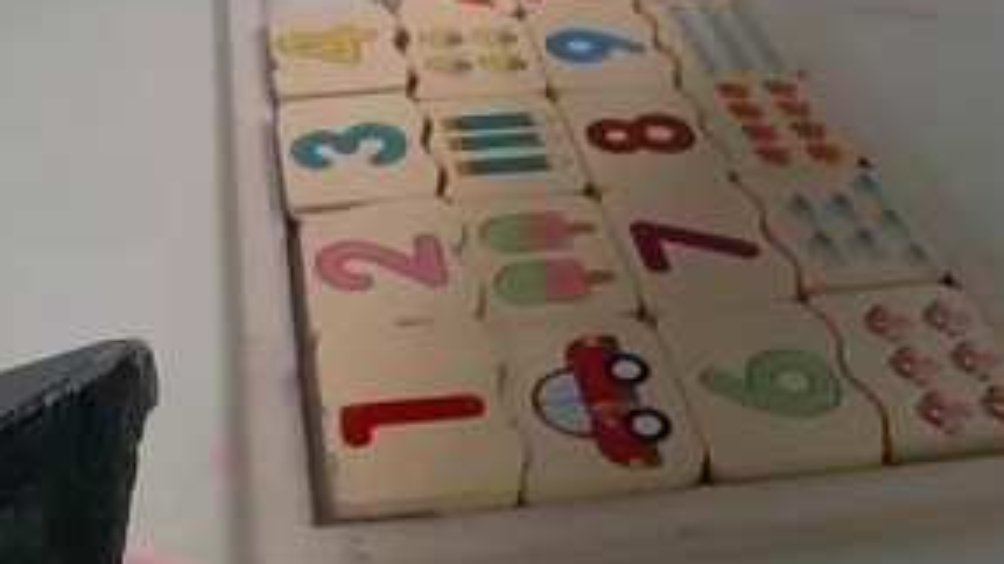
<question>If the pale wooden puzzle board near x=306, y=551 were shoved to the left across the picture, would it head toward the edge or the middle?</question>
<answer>The edge.</answer>
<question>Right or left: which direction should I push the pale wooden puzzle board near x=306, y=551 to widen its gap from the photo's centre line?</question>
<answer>Left.</answer>
